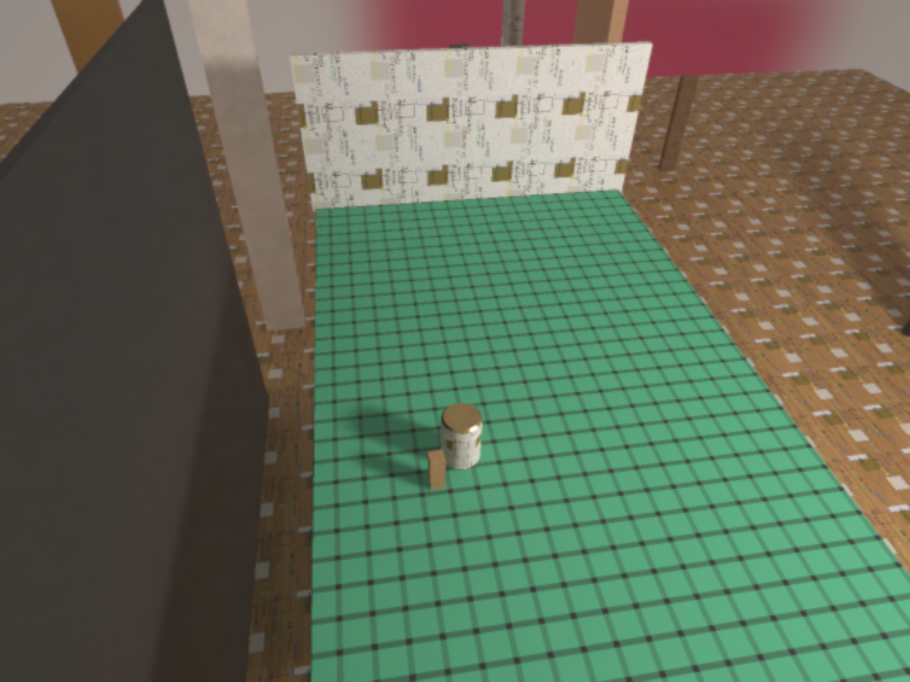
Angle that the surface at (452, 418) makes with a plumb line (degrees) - 88°
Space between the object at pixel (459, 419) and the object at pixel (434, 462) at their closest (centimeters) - 2.3 cm
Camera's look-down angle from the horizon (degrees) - 41°
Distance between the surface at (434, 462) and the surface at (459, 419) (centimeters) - 8.9 cm
